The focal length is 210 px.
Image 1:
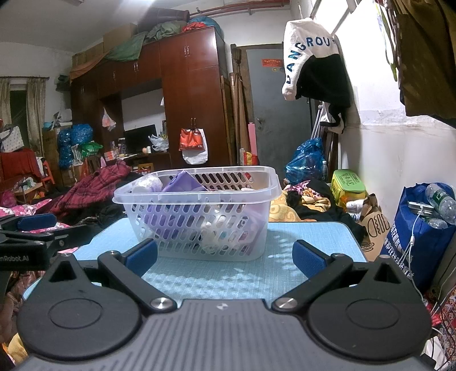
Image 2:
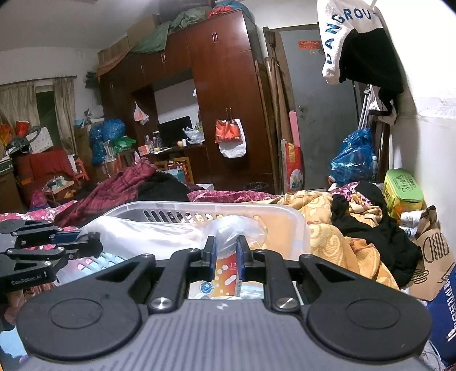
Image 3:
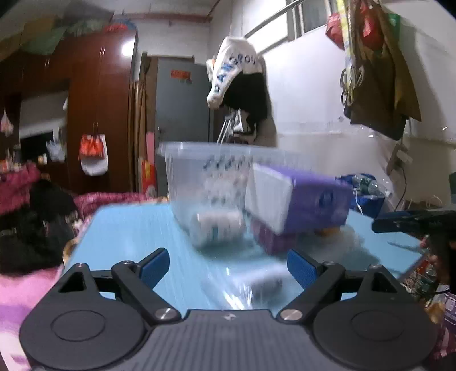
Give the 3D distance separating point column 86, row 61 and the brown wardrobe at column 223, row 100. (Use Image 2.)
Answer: 3.05 metres
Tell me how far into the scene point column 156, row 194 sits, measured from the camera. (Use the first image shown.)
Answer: 0.31 metres
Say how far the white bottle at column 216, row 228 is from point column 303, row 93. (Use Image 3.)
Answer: 1.18 metres
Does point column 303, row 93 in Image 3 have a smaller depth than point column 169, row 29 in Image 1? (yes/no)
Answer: yes
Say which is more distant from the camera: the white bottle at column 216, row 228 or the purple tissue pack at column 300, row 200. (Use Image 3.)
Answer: the white bottle
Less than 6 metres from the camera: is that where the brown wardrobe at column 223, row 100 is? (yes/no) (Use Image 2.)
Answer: yes
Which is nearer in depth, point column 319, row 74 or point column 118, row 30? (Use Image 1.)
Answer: point column 319, row 74
